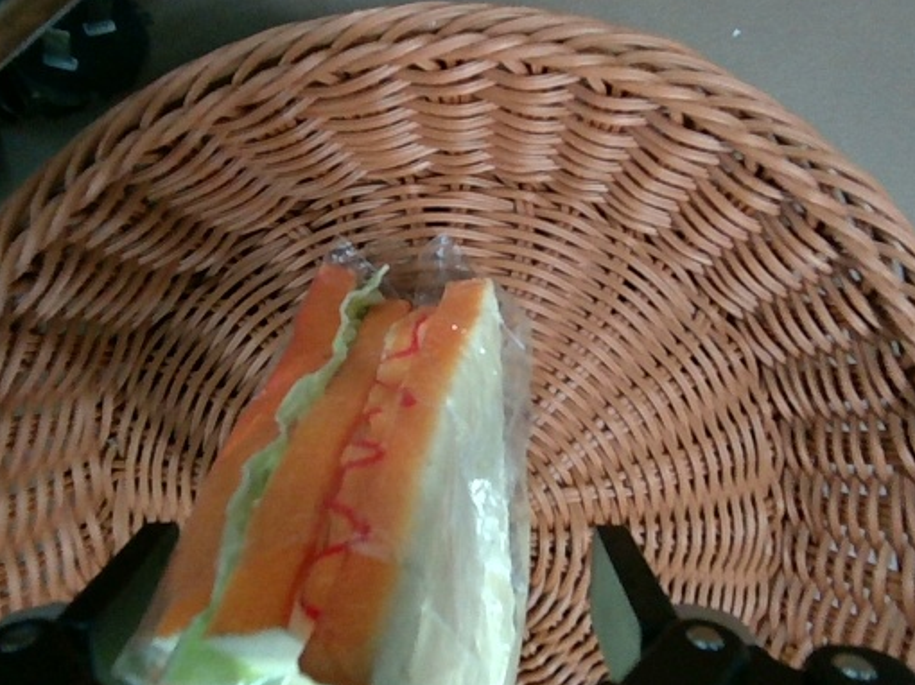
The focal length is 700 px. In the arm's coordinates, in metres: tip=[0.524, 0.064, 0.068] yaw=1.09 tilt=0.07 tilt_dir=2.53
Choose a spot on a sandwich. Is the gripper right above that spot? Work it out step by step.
Sandwich: pixel (352, 506)
Where the gripper would land: (392, 538)
Offset right in the picture ≈ -0.004 m
Offset up in the picture ≈ 0.024 m
Picture right, in the arm's axes = (cos(yaw), sin(yaw)) = (cos(1.09), sin(1.09)) = (0.462, 0.887)
Picture up, in the arm's axes = (-sin(yaw), cos(yaw)) = (-0.887, 0.462)
Move = offset right × picture right + offset up × picture up = -0.004 × (0.462, 0.887) + 0.024 × (-0.887, 0.462) = (-0.023, 0.008) m
New position = tip + move = (0.524, 0.064) + (-0.023, 0.008) = (0.501, 0.072) m
Length of the move = √((-0.023)² + 0.008²) = 0.024 m
Lined up (within 0.02 m)? 0.024 ≥ 0.02, so no
